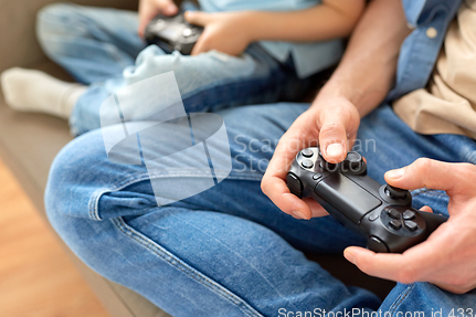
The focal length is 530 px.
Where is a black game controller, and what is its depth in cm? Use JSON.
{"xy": [361, 201], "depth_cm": 51.6}
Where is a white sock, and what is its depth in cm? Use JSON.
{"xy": [39, 92], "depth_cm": 82.1}
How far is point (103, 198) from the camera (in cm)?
58.5
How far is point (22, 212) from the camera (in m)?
1.079
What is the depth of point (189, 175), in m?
0.629
